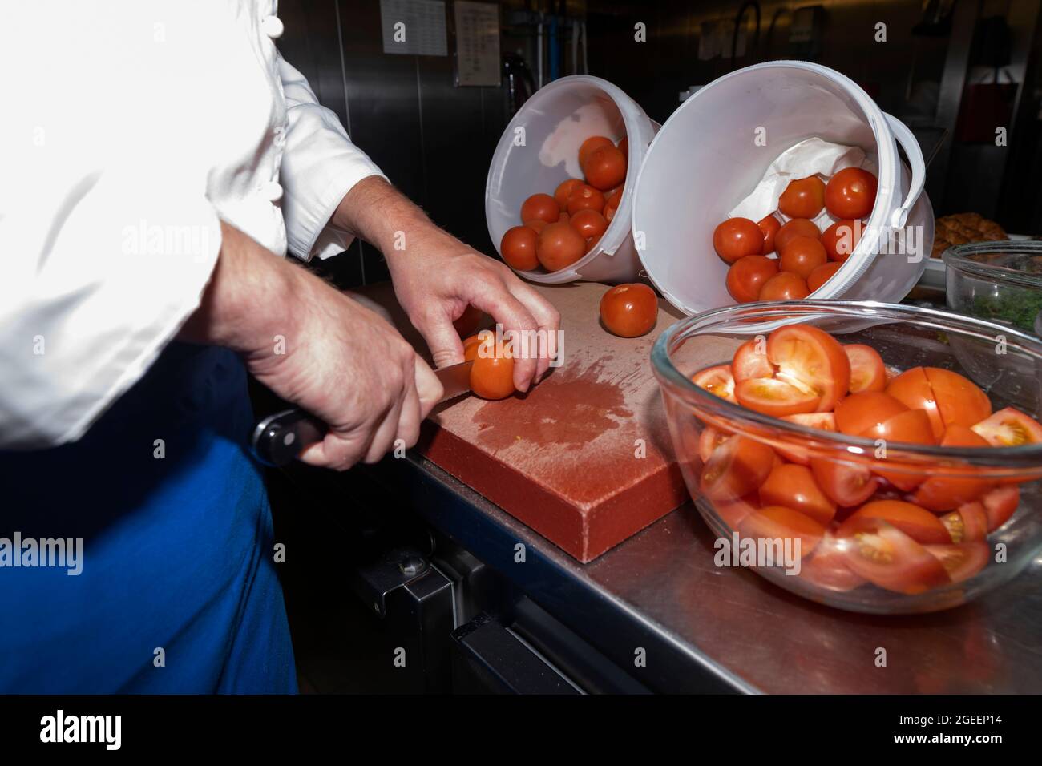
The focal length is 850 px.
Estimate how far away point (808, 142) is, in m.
0.92
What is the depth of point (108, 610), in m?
0.59
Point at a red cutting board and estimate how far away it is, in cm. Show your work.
Position in the image: (568, 436)
Endpoints: (368, 295), (687, 495)
Apparent size = sqrt((687 - 368)^2 + (495 - 295)^2) = 377 px
Real size: about 28.3 cm
Distance = focal length * real size / apparent size = 850 * 28.3 / 377 = 63.8 cm
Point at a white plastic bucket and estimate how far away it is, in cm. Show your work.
Position in the image: (739, 162)
Endpoints: (636, 184), (924, 176)
Apparent size = sqrt((924 - 636)^2 + (184 - 176)^2) = 288 px
Real size: about 29.8 cm
Distance = focal length * real size / apparent size = 850 * 29.8 / 288 = 88.0 cm
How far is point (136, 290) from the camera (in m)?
0.43
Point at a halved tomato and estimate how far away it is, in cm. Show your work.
Position in the image: (891, 558)
Endpoints: (838, 530), (944, 585)
Apparent size = sqrt((944 - 838)^2 + (585 - 530)^2) = 119 px
Real size: about 6.5 cm
Distance = focal length * real size / apparent size = 850 * 6.5 / 119 = 46.4 cm
